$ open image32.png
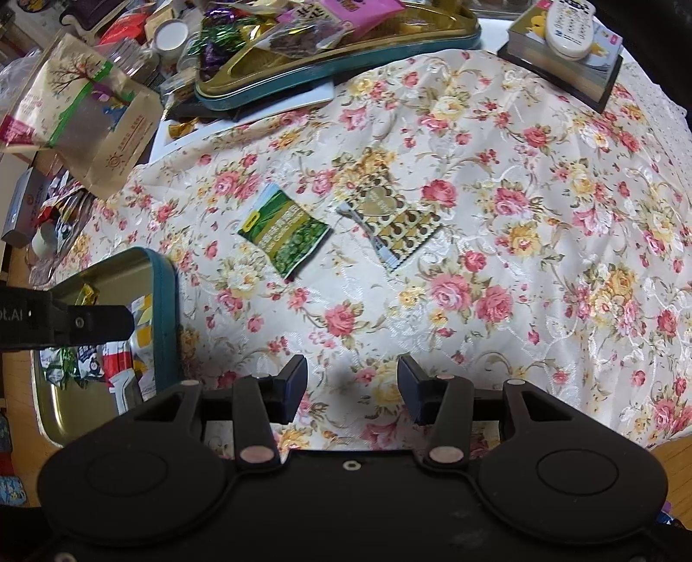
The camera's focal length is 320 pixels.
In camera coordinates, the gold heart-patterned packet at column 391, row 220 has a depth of 21.9 cm.
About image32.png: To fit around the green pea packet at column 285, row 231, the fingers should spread 4.6 cm.
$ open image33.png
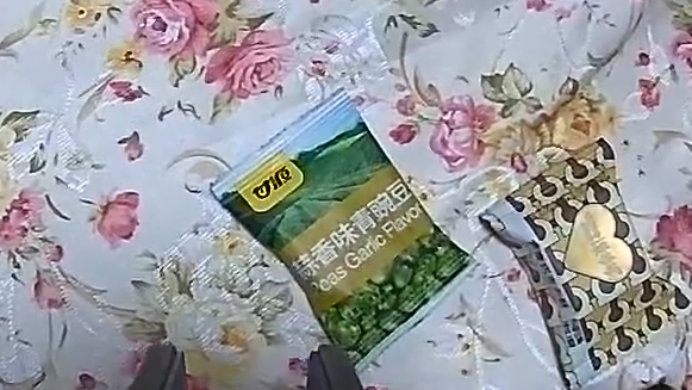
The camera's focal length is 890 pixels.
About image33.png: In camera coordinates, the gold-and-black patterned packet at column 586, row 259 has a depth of 27.4 cm.
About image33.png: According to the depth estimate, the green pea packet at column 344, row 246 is 27.2 cm from the camera.
